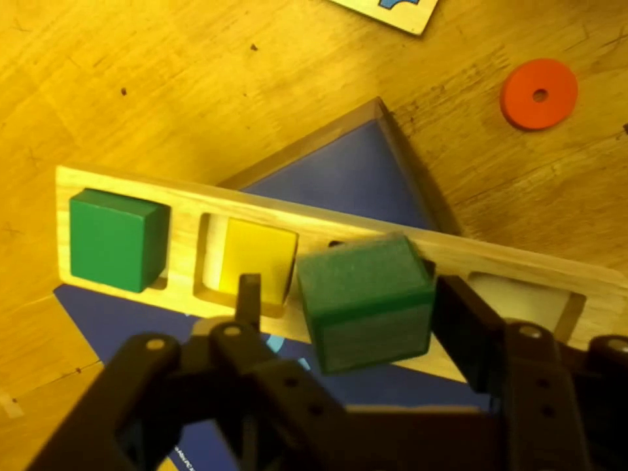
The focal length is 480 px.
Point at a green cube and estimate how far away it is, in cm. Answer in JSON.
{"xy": [366, 303], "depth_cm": 15.0}
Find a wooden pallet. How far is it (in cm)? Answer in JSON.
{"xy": [536, 258], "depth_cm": 16.9}
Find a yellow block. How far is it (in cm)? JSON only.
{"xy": [260, 258], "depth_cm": 18.8}
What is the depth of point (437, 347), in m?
0.18
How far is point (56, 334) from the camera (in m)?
0.40
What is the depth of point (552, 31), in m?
0.25
